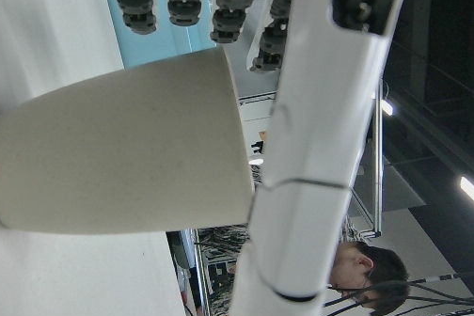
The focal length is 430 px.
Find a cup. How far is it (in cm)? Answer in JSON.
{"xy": [118, 150], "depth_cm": 15.9}
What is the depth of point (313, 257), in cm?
9.6
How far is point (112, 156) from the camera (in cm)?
16.0
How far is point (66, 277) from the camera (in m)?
0.245
